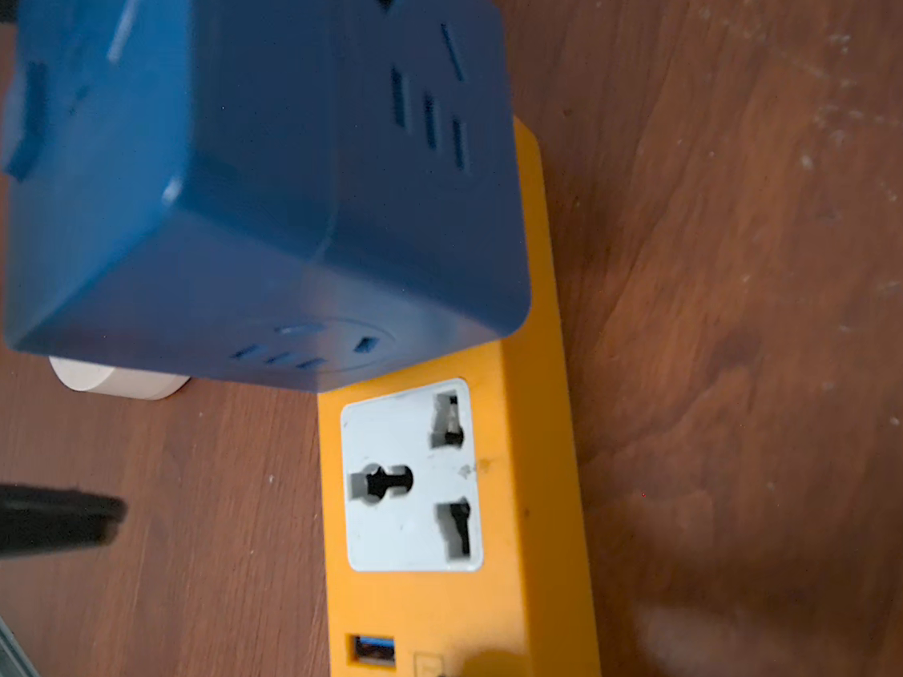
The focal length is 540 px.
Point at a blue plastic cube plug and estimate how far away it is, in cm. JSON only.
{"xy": [264, 162], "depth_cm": 5.3}
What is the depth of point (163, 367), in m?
0.088
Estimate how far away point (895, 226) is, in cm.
8.9
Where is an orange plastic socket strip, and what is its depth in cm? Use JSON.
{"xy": [520, 526], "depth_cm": 9.2}
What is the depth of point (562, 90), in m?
0.125
